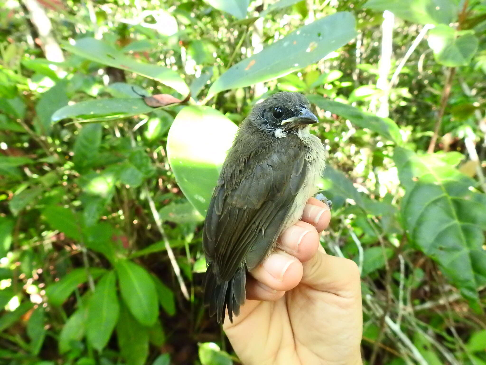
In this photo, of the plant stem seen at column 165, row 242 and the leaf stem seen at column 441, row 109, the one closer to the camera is the leaf stem.
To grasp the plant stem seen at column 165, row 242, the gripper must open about 0.5 centimeters.
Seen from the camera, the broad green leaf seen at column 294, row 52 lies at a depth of 24.7 centimeters.
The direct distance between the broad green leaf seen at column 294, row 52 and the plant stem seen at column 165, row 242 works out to 26.3 centimeters.
